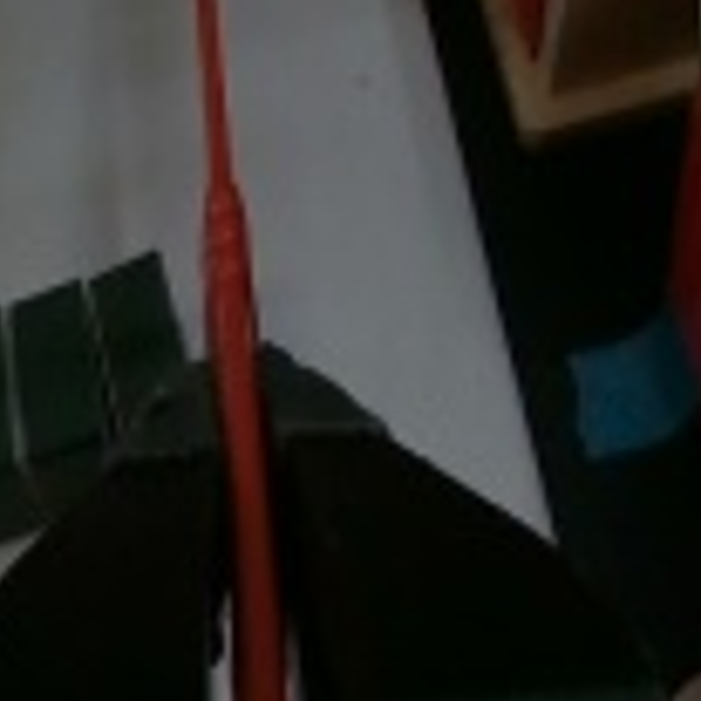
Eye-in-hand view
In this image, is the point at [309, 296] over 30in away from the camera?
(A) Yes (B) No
B
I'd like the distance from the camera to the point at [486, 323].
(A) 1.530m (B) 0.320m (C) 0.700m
B
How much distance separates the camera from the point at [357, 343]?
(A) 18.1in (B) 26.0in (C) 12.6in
C
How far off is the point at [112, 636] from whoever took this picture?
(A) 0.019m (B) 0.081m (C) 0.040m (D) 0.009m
B
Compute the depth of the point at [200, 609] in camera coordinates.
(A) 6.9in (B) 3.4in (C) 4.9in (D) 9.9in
B
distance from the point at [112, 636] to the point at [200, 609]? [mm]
8mm
